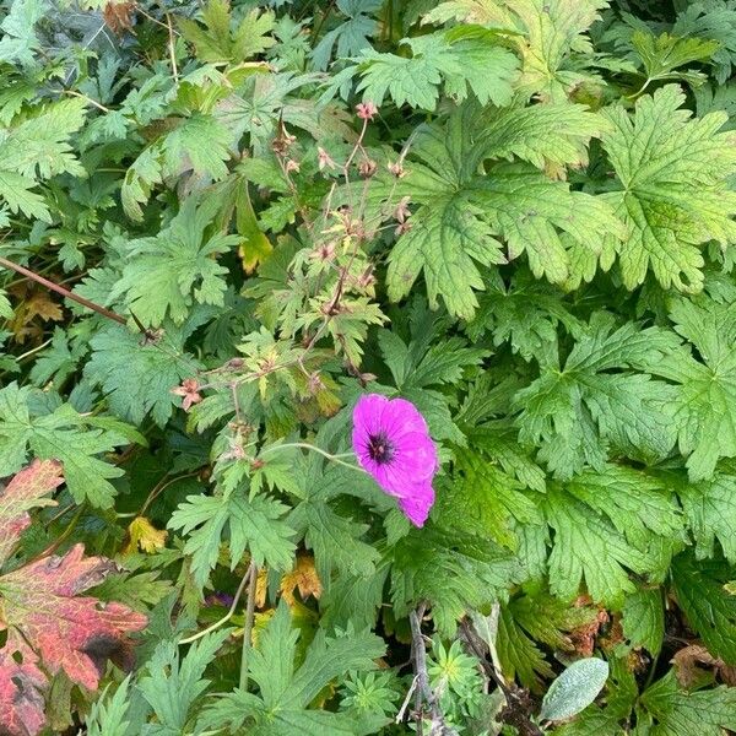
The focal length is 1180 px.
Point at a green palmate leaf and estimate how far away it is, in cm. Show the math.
Pixel: (486, 214)
Endpoints: (398, 241), (599, 199)
Span in the image = √((599 - 398)² + (241 - 199)²) = 205 px
Physical span ≈ 7.8 cm
Distance from the camera = focal length · physical span / span in the image = 1180 · 7.8 / 205 = 44.9 cm
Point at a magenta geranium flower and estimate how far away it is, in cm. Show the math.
Pixel: (396, 452)
Endpoints: (371, 394), (426, 519)
Span in the image = √((426 - 371)² + (519 - 394)²) = 137 px
Physical span ≈ 4.8 cm
Distance from the camera = focal length · physical span / span in the image = 1180 · 4.8 / 137 = 41.3 cm
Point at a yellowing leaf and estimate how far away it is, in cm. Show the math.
Pixel: (301, 580)
Endpoints: (288, 604), (313, 557)
Span in the image = √((313 - 288)² + (604 - 557)²) = 53 px
Physical span ≈ 2.1 cm
Distance from the camera = focal length · physical span / span in the image = 1180 · 2.1 / 53 = 46.8 cm
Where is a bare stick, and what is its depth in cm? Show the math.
Pixel: (248, 624)
Endpoints: (242, 690), (253, 562)
Span in the image = √((253 - 242)² + (690 - 562)²) = 128 px
Physical span ≈ 4.9 cm
Distance from the camera = focal length · physical span / span in the image = 1180 · 4.9 / 128 = 45.2 cm
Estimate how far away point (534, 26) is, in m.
0.481
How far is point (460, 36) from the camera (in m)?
0.447
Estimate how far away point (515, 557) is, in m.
0.461
